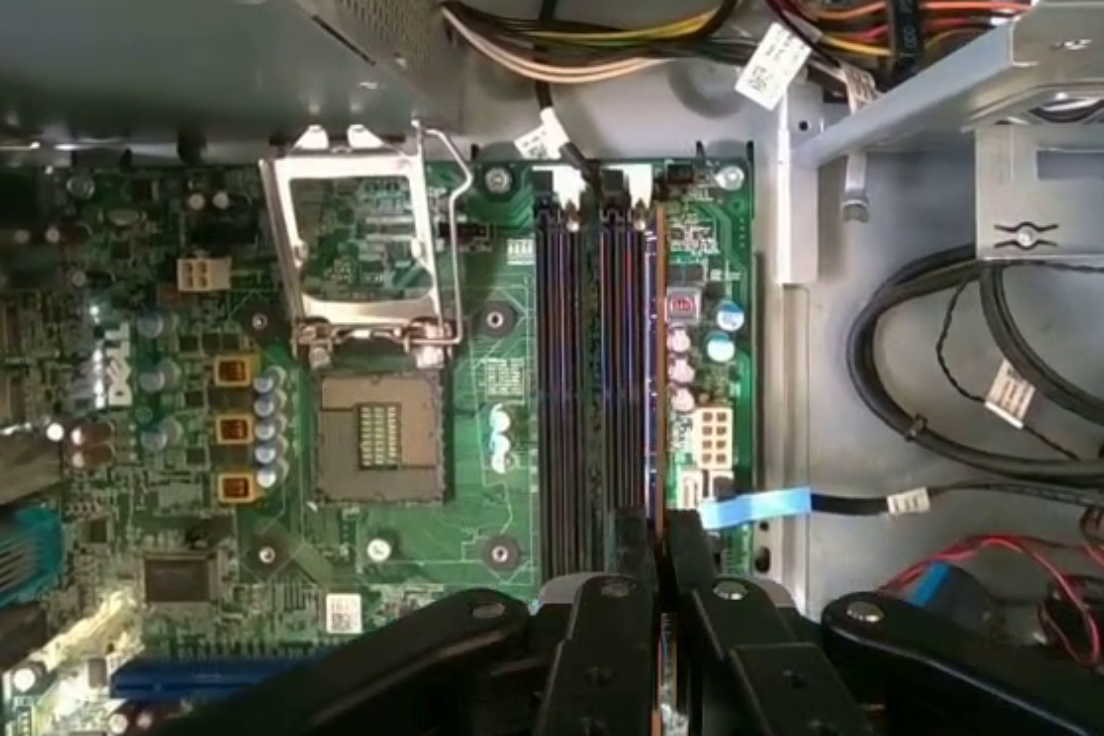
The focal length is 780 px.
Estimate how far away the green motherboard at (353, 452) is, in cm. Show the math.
True size: about 22.1 cm
Opposite edges: (64, 462), (754, 440)
Size in pixels = sqrt((754 - 64)^2 + (462 - 440)^2) = 690 px
Depth = focal length * true size / size in pixels = 780 * 22.1 / 690 = 25.0 cm
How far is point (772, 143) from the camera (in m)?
0.252
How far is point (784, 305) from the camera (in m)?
0.259
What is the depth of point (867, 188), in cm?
25.7
